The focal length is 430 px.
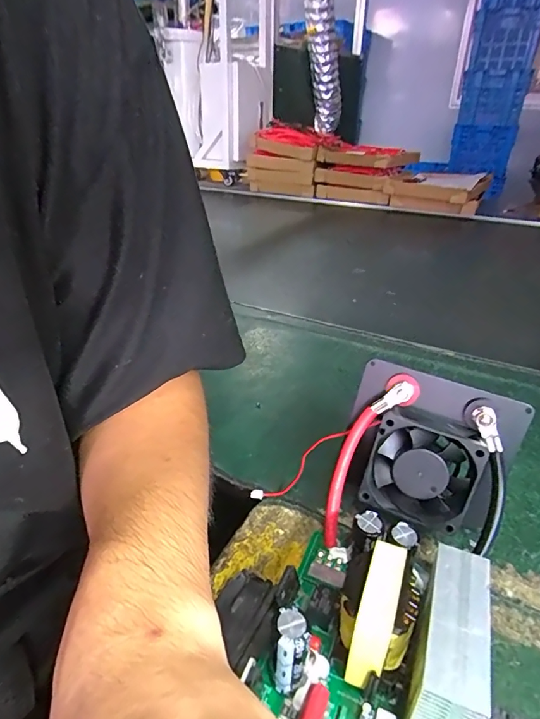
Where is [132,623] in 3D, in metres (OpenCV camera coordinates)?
(-0.049, 0.093, 0.153)

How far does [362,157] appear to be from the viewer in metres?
1.288

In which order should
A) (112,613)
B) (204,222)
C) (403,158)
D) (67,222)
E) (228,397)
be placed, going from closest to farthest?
(112,613)
(67,222)
(204,222)
(228,397)
(403,158)

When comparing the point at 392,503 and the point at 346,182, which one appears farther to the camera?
the point at 346,182

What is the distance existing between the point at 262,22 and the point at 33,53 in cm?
172.7

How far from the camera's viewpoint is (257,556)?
0.267 m

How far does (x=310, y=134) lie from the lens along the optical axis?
1.382 meters

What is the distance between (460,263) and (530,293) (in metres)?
0.198

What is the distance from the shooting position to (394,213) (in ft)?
4.114

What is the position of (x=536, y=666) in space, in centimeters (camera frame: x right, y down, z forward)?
(13.2, 15.3, 21.5)

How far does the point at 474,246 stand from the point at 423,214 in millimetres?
158

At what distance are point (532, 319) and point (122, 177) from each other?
1.218 metres

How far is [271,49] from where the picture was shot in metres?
1.549

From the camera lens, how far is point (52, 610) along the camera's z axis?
295 mm

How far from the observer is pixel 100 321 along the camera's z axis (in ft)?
0.727

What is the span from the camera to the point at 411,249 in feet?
4.109

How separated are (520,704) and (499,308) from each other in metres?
1.128

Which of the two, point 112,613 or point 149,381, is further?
point 149,381

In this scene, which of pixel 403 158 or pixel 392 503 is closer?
pixel 392 503

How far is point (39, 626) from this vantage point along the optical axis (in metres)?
0.288

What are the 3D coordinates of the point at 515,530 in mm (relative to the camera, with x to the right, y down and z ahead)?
(162, 113, 287)

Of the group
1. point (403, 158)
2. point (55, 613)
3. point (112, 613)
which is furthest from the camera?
point (403, 158)

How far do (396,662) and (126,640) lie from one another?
125 mm
